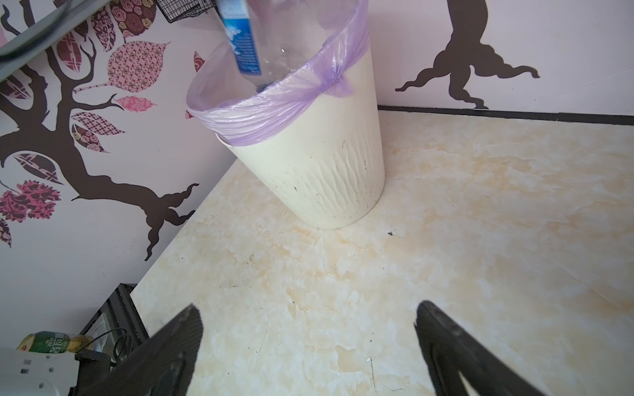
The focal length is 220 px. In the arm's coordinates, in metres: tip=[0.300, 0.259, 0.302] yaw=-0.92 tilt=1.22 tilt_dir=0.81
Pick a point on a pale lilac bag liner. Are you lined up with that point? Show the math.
Pale lilac bag liner: at (249, 120)
Going straight down, the gripper lands at: (391, 369)
Gap right in the picture ~ -0.063 m
Gap up in the picture ~ 0.177 m
Picture right, in the arm's axes = (cos(yaw), sin(yaw)) = (cos(-0.92), sin(-0.92)) = (0.606, -0.796)
Picture up, in the arm's axes = (-sin(yaw), cos(yaw)) = (0.796, 0.606)
Move = gap right * picture right + gap up * picture up = -0.063 * (0.606, -0.796) + 0.177 * (0.796, 0.606) = (0.103, 0.157) m
New position = tip + move = (0.300, 0.259) + (0.103, 0.157) = (0.403, 0.416) m
Distance to move = sqrt(0.103**2 + 0.157**2) = 0.188 m
Lined up (within 0.02 m)? 0.188 >= 0.02, so no
